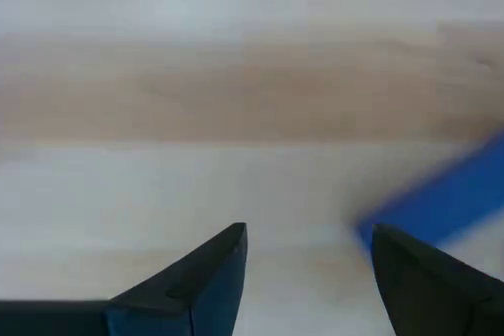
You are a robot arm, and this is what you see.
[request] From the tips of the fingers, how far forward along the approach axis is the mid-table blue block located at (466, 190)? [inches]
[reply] 1.4
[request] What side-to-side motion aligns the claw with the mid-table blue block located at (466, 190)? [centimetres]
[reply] right: 7.2
